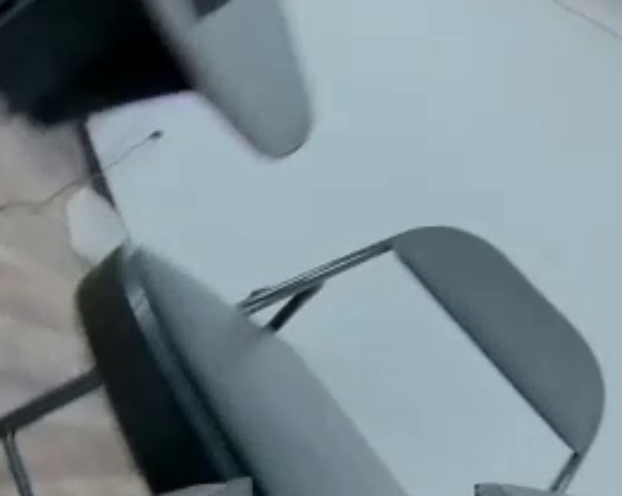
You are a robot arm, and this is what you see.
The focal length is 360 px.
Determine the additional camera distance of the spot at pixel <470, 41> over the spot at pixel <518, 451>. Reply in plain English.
547 mm, approximately.

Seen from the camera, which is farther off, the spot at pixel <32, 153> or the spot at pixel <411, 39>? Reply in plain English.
The spot at pixel <411, 39>.

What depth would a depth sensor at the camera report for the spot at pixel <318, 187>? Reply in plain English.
Roughly 1064 mm from the viewpoint.

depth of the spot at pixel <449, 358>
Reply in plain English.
Somewhere near 749 mm.

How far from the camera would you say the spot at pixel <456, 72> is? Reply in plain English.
Its depth is about 1107 mm.

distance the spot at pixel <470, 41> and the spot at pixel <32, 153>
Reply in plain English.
Looks like 1485 mm.

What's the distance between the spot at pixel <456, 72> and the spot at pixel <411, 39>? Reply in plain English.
Looks like 251 mm.

